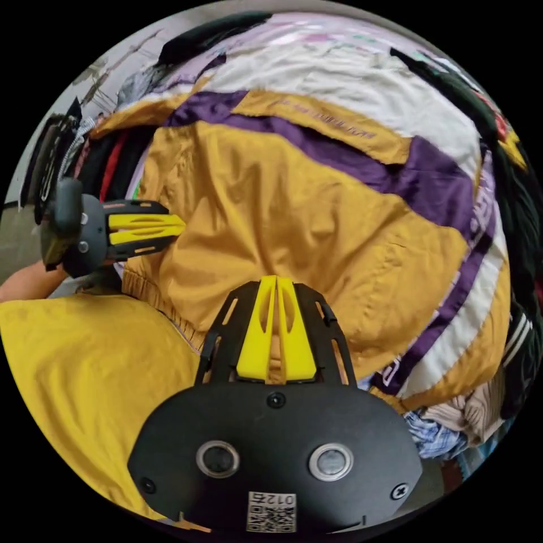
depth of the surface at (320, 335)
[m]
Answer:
0.073 meters
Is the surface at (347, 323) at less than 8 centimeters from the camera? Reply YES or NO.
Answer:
NO
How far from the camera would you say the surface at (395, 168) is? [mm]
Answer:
138 millimeters
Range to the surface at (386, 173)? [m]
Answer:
0.147 meters
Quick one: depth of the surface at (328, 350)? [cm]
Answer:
6.6 centimeters
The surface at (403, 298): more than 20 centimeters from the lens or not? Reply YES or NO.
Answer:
NO
